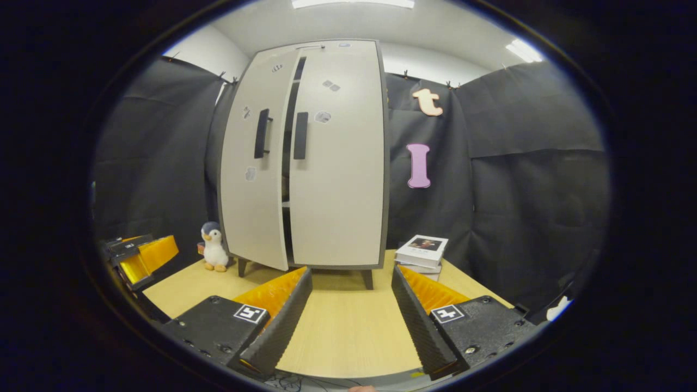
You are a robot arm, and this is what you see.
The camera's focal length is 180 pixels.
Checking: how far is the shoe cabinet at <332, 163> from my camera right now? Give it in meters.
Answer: Its depth is about 0.43 m.
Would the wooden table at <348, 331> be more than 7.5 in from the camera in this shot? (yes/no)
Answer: Yes.
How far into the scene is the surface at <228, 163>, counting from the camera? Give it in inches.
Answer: It's 16 in away.
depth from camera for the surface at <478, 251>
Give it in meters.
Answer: It's 0.90 m away.
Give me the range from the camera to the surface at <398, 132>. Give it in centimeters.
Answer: Its depth is about 94 cm.
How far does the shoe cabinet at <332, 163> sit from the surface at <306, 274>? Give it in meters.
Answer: About 0.34 m apart.
